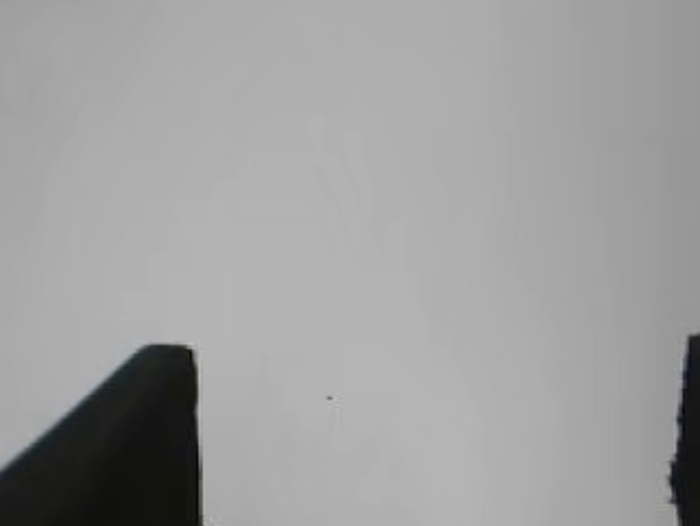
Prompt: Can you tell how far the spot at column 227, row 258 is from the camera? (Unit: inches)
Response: around 16.4 in

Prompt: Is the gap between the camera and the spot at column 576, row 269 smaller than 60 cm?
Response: yes

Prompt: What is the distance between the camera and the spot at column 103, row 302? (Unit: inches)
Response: around 16.8 in

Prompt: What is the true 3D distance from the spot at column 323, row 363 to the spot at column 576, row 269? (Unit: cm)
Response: around 10.1 cm

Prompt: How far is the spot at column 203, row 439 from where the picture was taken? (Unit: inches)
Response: around 16.4 in

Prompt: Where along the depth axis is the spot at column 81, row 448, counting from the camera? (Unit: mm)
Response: around 96 mm

